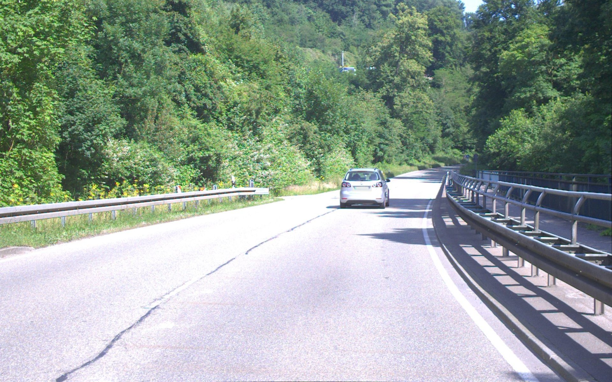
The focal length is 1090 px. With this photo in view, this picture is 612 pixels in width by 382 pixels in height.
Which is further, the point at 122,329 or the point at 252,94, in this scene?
the point at 252,94

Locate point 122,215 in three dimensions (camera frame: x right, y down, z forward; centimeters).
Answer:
(-475, 74, 2851)

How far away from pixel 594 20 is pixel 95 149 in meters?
19.9

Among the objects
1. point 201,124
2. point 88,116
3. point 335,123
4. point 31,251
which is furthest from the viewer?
point 335,123

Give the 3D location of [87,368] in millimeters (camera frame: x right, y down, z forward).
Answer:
(-1647, 1370, 8310)

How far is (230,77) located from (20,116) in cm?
3422

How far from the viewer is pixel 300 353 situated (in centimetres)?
903

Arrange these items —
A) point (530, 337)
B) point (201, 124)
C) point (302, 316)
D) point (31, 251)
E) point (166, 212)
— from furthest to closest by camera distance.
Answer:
1. point (201, 124)
2. point (166, 212)
3. point (31, 251)
4. point (302, 316)
5. point (530, 337)

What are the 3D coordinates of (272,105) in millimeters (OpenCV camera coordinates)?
(-1949, -4962, 66603)

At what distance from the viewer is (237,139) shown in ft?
211

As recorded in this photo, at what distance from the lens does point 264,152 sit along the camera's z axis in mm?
64006

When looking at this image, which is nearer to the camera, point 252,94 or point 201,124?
point 201,124

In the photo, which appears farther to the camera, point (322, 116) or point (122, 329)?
point (322, 116)

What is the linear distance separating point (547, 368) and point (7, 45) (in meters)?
18.9

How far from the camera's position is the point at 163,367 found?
8.39m

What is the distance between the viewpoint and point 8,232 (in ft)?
63.0

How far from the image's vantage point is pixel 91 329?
10145mm

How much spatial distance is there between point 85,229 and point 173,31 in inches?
1307

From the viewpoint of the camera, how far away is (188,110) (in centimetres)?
6061

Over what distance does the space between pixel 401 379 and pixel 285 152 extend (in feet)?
188

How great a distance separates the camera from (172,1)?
195ft

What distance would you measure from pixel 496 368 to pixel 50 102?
74.6 ft

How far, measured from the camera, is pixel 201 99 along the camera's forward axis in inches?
2389
